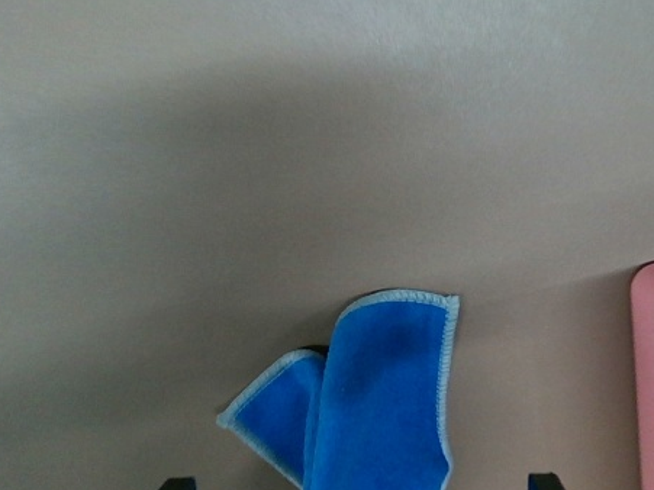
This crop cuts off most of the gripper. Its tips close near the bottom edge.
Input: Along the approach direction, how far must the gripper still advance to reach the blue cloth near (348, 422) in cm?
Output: 10.5
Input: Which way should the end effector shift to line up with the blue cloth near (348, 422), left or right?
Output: left
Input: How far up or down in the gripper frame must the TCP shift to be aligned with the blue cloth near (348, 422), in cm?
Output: down 2.2
